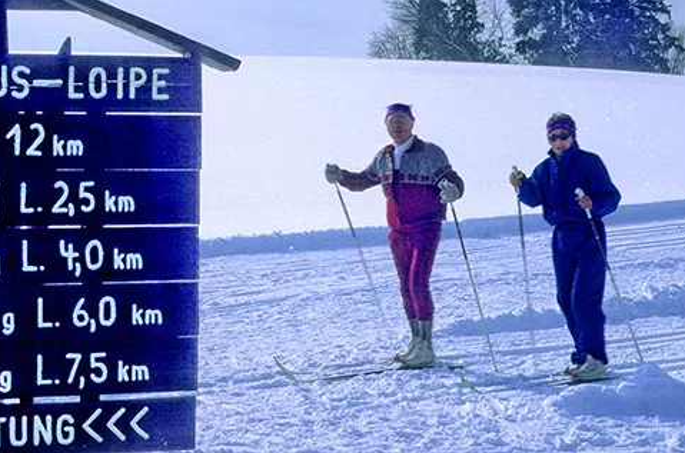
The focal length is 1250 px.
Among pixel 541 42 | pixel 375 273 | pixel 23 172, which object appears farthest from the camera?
pixel 541 42

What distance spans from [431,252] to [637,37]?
42.8 meters

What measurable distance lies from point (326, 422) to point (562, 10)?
43.4 metres

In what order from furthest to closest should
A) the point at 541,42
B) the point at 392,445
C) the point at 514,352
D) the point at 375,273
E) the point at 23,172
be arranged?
the point at 541,42
the point at 375,273
the point at 514,352
the point at 392,445
the point at 23,172

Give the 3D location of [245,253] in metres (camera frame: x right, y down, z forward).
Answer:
(-0.92, 0.26, 11.79)

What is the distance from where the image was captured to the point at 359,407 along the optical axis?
7045mm

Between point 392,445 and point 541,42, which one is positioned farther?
point 541,42

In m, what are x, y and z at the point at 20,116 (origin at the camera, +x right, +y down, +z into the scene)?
(-0.93, -0.32, 3.57)

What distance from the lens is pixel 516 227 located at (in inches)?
511

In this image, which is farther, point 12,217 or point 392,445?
point 392,445

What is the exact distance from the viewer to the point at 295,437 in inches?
255

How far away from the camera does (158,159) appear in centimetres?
372

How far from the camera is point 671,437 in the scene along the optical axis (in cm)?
641

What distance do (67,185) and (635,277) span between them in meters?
8.02

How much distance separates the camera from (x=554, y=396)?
702 centimetres

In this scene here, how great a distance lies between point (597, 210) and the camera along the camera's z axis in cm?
741

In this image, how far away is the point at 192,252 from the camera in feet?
12.4

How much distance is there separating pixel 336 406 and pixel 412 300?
1.18 meters

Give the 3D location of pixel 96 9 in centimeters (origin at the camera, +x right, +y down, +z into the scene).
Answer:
(-75, -66, 378)

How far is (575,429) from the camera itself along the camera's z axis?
654 centimetres

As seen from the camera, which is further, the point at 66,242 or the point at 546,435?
the point at 546,435

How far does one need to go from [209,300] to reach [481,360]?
2556mm

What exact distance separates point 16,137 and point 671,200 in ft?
39.8
